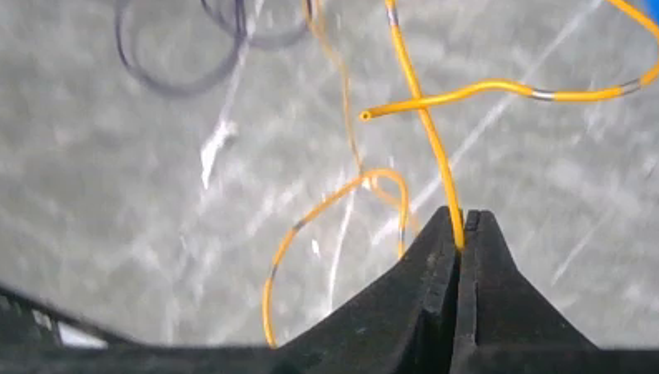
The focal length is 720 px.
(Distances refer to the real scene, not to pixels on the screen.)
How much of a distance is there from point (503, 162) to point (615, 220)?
0.062 m

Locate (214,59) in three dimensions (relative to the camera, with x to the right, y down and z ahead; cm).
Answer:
(-5.8, -6.7, 39.4)

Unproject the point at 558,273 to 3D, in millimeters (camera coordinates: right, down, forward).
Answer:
(114, 44, 350)

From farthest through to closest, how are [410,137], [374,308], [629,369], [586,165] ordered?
[410,137] → [586,165] → [374,308] → [629,369]

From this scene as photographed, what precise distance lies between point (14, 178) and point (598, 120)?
0.322 meters

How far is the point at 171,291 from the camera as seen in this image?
0.426 meters

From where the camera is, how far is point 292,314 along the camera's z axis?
403mm

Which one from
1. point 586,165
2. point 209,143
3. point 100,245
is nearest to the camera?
point 586,165

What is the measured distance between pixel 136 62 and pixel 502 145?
19.9 cm

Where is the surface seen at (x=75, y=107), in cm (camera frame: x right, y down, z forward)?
(-13.3, -4.4, 42.6)

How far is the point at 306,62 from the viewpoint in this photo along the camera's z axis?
1.236 feet

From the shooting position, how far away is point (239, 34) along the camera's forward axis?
1.267ft

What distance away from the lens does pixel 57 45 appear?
1.389ft

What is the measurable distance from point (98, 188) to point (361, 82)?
0.525 feet

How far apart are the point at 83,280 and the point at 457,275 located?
37.4 cm

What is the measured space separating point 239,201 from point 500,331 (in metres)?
0.328

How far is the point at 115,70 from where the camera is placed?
0.414 meters

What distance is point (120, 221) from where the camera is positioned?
0.429 m

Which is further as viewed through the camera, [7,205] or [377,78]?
[7,205]

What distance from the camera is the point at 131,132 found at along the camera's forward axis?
0.417 metres

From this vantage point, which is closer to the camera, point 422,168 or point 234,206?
point 422,168

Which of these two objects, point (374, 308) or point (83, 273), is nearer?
point (374, 308)

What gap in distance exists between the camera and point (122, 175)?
424mm
